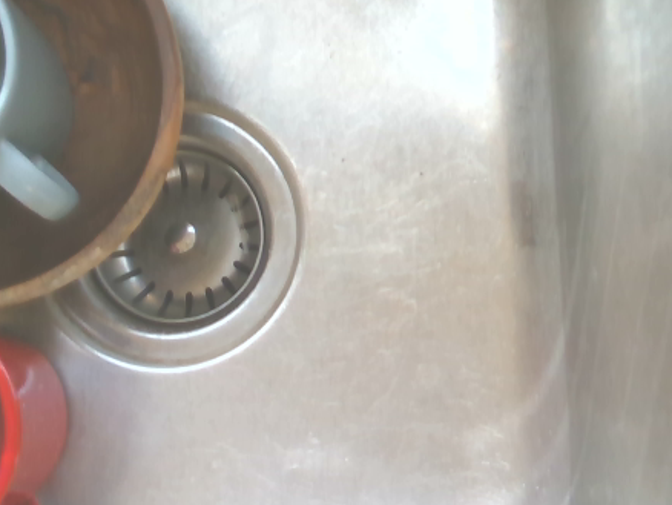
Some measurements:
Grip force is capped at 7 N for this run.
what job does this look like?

Probably clearing or washing dishes.

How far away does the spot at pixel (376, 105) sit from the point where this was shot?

34 cm

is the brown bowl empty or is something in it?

grey mug in it

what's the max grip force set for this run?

The grip force cap is 7 N.

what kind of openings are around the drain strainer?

short radial slots in a ring

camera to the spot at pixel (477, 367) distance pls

33 cm

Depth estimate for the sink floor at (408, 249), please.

34 cm

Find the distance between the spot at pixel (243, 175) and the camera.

34 cm

